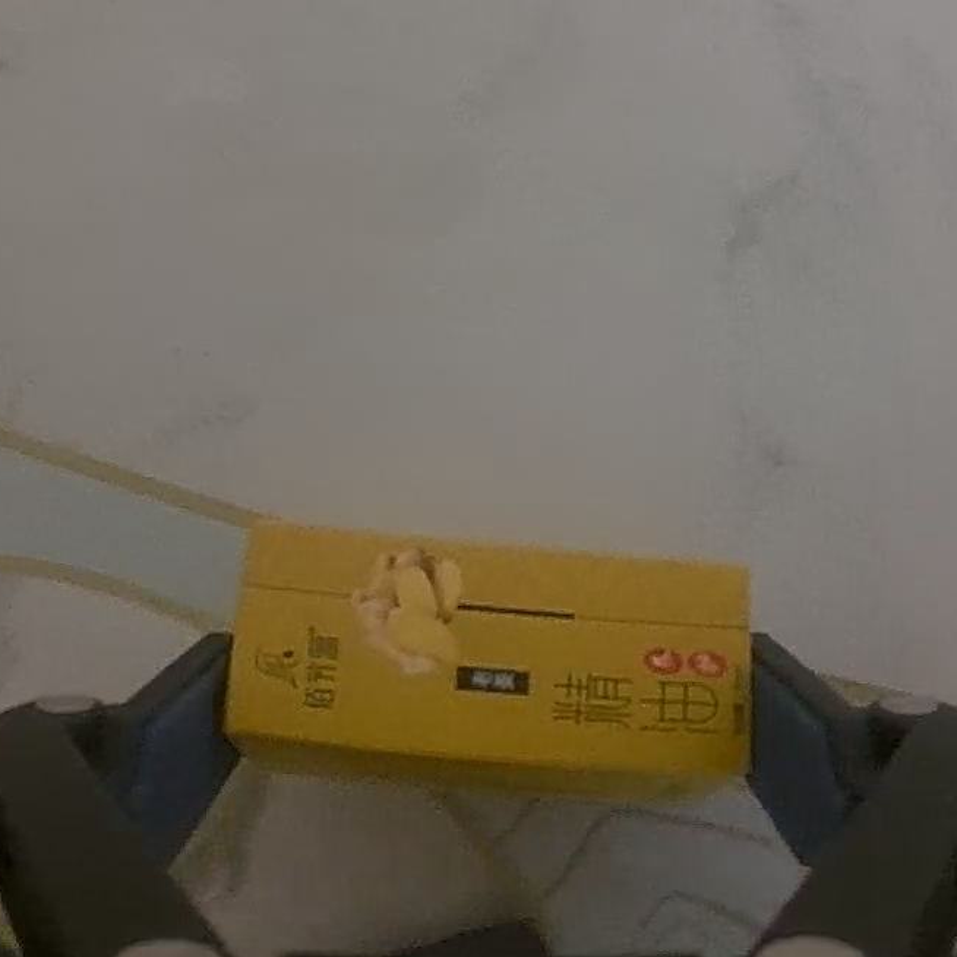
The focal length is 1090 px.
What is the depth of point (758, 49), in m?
0.251
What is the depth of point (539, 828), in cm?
17.2
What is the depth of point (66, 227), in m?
0.221
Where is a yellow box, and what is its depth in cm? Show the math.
Location: (423, 660)
Opposite edges: (235, 642), (748, 689)
Size in pixels = sqrt((748 - 235)**2 + (689 - 642)**2) = 515 px
Real size ~ 6.1 cm
Distance from the camera = focal length * real size / size in pixels = 1090 * 6.1 / 515 = 12.9 cm
